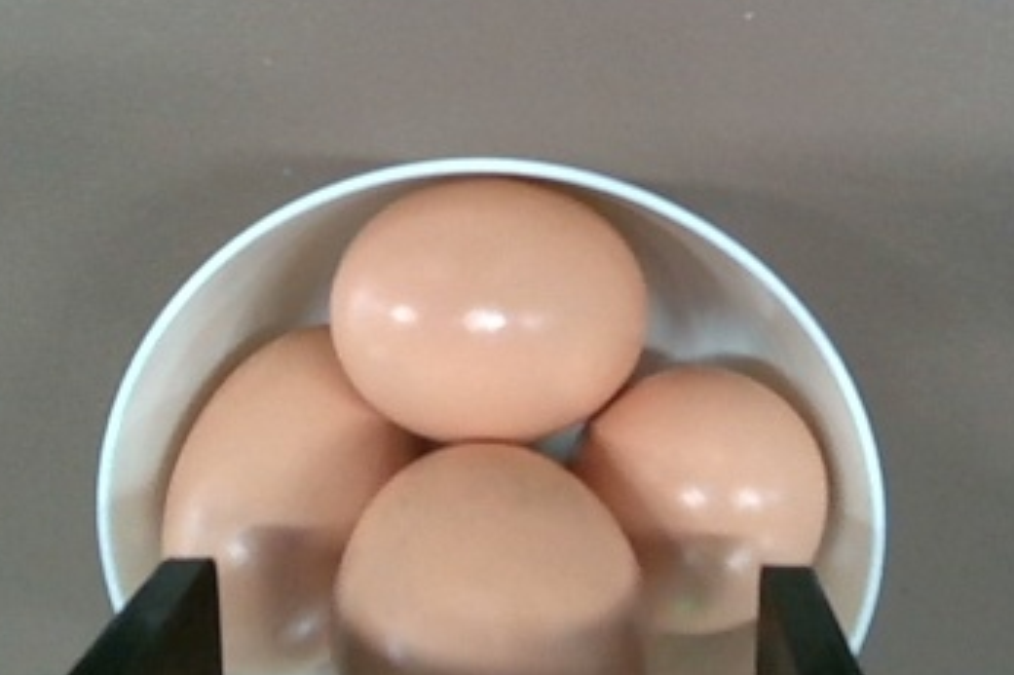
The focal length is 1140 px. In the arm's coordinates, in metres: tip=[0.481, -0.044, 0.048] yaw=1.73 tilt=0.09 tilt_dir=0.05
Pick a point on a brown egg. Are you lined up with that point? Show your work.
Brown egg: at (287, 451)
Where the gripper would land: (496, 606)
Offset right in the picture: about -0.032 m
Offset up in the picture: about 0.018 m
Picture right, in the arm's axes = (cos(yaw), sin(yaw)) = (cos(1.73), sin(1.73)) = (-0.159, 0.987)
Picture up, in the arm's axes = (-sin(yaw), cos(yaw)) = (-0.987, -0.159)
Move = offset right * picture right + offset up * picture up = -0.032 * (-0.159, 0.987) + 0.018 * (-0.987, -0.159) = (-0.013, -0.034) m
Goal = tip + move = (0.481, -0.044) + (-0.013, -0.034) = (0.468, -0.078) m
Length of the move = sqrt((-0.013)^2 + (-0.034)^2) = 0.036 m
Lined up (within 0.02 m)? 0.036 >= 0.02, so no
